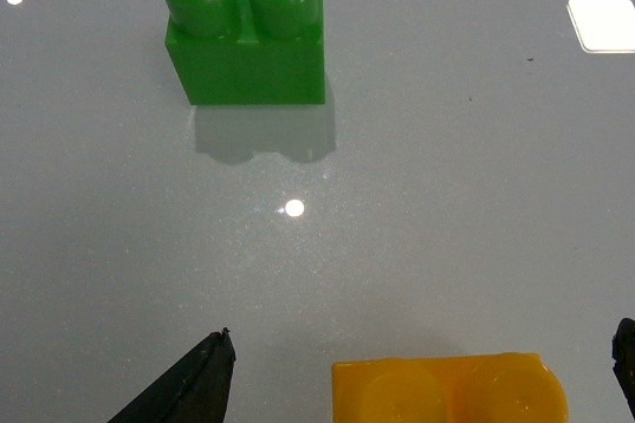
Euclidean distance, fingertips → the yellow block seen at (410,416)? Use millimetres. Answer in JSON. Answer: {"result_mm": 27}
